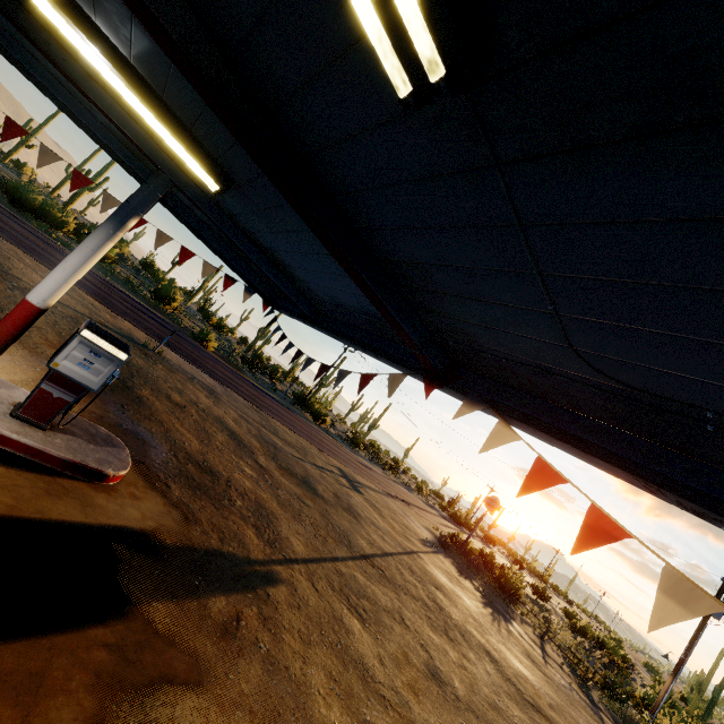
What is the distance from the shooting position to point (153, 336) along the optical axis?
1541 centimetres

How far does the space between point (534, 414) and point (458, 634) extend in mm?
10687

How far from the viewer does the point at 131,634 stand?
368 cm

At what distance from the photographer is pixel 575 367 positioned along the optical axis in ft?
8.17

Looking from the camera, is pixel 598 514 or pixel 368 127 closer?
pixel 368 127

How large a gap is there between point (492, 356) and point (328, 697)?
5.18m

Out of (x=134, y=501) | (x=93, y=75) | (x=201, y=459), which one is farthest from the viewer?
(x=201, y=459)

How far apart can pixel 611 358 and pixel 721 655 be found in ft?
193

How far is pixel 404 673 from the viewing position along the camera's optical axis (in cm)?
683

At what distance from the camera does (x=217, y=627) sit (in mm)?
4613

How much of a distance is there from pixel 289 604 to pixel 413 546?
11.9 m

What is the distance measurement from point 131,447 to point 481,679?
32.6 feet

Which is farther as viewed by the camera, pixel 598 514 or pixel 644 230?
pixel 598 514

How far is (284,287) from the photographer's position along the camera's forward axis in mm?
6574

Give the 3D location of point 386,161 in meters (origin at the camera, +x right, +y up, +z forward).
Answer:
(0.14, 1.14, 2.06)

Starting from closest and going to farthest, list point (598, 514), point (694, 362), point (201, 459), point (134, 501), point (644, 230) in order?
point (644, 230) → point (694, 362) → point (598, 514) → point (134, 501) → point (201, 459)

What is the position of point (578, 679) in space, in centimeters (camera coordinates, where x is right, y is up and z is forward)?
(1035, -1516, 1730)

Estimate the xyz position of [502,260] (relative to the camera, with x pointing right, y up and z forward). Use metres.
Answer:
(0.81, 0.58, 2.08)

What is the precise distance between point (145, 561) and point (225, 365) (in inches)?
823

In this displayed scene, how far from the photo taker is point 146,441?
760 centimetres

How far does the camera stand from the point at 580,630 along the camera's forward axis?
112 ft

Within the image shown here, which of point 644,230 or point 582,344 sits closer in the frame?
point 644,230

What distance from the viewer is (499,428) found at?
10.8 ft
